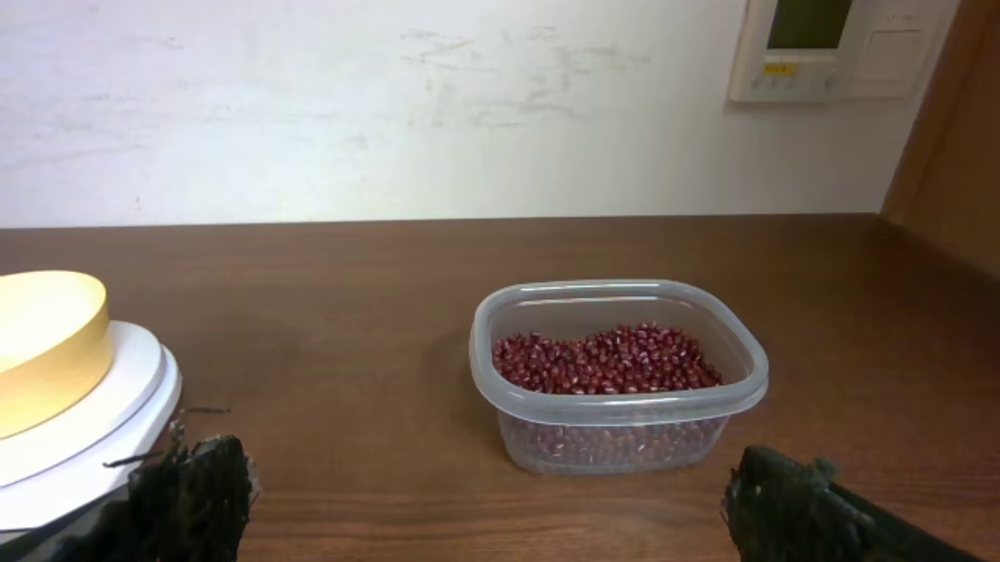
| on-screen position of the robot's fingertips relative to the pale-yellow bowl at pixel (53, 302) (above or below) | below |
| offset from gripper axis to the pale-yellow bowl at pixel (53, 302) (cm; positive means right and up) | (-28.9, -7.8) |
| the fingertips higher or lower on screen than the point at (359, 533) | higher |
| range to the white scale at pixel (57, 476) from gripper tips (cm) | 29.4 |
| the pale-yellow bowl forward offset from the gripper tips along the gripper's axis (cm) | 21.8 |
